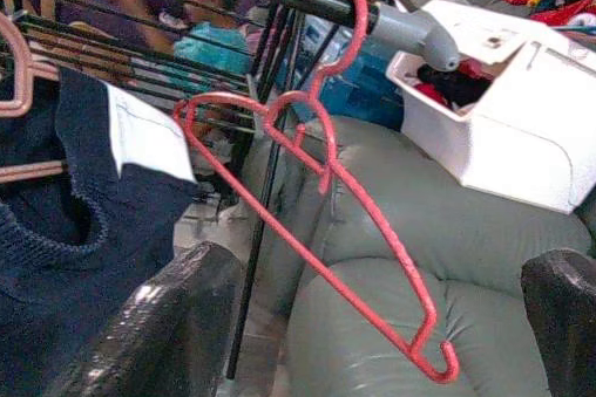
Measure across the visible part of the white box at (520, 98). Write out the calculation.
True size ≈ 29.0 cm
Edge pixels: (474, 188), (556, 32)
Size in the image = √((556 − 474)² + (188 − 32)²) = 176 px
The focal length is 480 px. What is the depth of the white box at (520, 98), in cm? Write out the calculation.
Depth = focal length × true size / size in the image = 480 × 29.0 / 176 = 79.1 cm
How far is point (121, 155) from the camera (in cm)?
34.6
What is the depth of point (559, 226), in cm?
95.2
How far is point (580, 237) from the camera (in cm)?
96.4
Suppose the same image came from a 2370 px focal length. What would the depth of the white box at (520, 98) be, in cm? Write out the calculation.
Depth = focal length × true size / size in the image = 2370 × 29.0 / 176 = 390.5 cm
